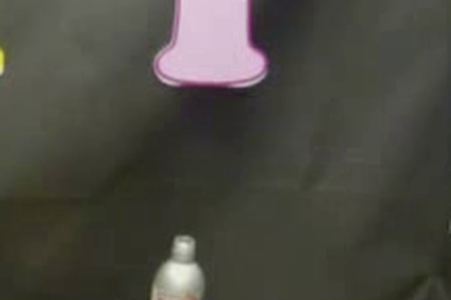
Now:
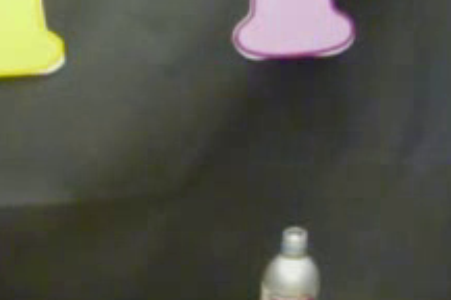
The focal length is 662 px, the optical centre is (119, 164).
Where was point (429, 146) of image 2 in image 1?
[331, 175]
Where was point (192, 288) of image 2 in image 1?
[97, 285]
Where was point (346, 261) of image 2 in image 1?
[244, 276]
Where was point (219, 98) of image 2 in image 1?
[138, 117]
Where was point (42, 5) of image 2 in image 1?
out of view
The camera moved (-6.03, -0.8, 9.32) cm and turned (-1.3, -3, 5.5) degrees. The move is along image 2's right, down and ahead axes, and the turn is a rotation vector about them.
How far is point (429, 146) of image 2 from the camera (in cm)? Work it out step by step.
Same point in image 1: (331, 175)
Lens distortion: too large to triangulate
Depth by eye ≈ 83.0 cm
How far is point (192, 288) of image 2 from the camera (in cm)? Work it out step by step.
Same point in image 1: (97, 285)
Lens distortion: too large to triangulate
Depth by eye ≈ 86.8 cm
